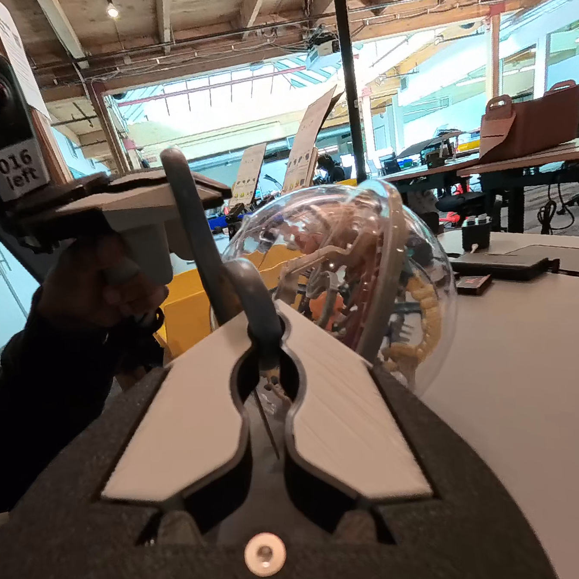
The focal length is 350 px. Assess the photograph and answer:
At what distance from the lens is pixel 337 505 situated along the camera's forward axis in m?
0.06

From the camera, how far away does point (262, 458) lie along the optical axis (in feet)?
0.92

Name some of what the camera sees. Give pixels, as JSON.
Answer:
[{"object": "clear maze ball", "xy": [345, 276]}]

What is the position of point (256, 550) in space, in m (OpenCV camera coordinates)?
(-0.005, 0.042, 0.049)

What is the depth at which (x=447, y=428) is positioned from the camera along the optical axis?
0.08 metres

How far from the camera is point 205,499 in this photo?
0.06 metres

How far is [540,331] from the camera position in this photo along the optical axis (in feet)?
1.26

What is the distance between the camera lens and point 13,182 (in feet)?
0.78

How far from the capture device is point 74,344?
0.975 ft

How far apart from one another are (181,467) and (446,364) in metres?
0.35

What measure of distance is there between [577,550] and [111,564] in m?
0.24

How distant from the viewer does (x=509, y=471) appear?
8.76 inches

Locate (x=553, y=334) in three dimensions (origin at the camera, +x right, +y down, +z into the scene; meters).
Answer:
(0.277, 0.053, 0.373)
